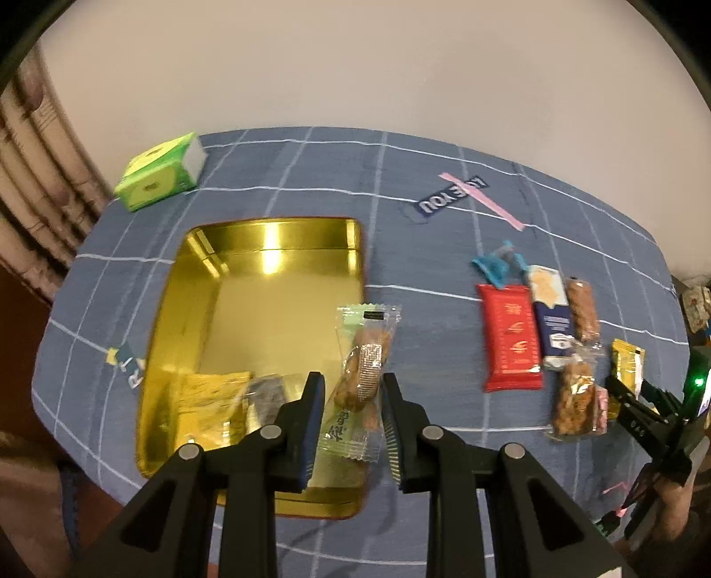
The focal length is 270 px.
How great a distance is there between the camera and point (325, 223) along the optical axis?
9.32 inches

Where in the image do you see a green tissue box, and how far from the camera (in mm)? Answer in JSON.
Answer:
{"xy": [160, 170], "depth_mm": 281}

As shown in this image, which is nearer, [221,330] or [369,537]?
[369,537]

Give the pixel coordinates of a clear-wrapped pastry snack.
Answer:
(362, 369)

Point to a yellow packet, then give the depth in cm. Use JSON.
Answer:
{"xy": [213, 400], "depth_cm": 19.9}

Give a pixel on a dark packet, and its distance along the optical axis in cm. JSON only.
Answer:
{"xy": [267, 395], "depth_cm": 17.9}

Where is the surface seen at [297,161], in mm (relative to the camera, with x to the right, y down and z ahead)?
(-76, -207, 346)

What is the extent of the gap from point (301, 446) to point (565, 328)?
28.2 centimetres

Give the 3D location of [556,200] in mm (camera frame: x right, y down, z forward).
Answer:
(340, -175, 331)

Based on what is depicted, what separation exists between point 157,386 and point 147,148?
2.003 ft

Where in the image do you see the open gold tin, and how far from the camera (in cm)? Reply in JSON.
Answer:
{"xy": [267, 249], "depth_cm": 27.3}

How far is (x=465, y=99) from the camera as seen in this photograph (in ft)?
0.998

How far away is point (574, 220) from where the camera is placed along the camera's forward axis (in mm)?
314

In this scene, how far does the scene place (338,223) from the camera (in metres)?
0.237

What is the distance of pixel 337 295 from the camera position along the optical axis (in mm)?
253

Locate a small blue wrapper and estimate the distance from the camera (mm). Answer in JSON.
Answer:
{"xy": [493, 265], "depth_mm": 253}

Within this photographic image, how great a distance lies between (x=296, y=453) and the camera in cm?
7.0

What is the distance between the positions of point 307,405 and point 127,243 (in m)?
0.391

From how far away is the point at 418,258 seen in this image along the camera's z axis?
0.898ft

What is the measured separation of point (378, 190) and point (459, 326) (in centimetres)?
19.1

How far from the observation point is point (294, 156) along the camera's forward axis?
1.159 feet

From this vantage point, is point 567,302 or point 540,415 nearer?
point 540,415

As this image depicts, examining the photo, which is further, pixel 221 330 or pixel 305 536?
pixel 221 330
